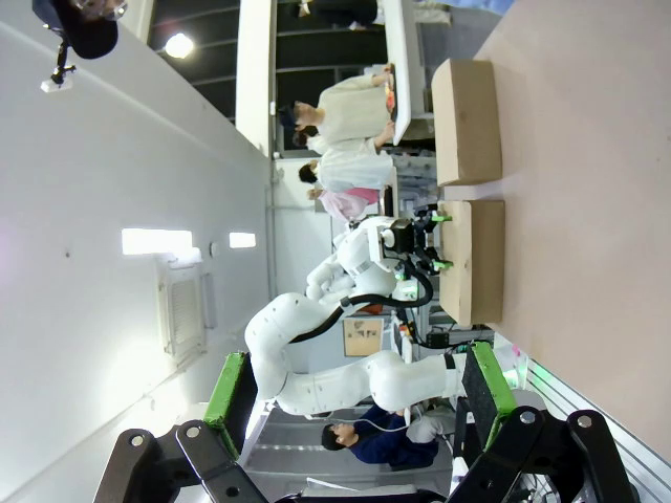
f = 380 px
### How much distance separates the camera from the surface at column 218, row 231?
Approximately 3.93 m.

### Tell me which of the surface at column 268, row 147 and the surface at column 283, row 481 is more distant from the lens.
It's the surface at column 268, row 147.

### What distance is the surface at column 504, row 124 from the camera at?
Depth: 0.63 m.

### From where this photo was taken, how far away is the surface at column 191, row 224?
About 3.29 m from the camera.

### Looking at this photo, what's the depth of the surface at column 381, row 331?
Close to 3.36 m.

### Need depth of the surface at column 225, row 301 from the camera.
That's 4.01 m.

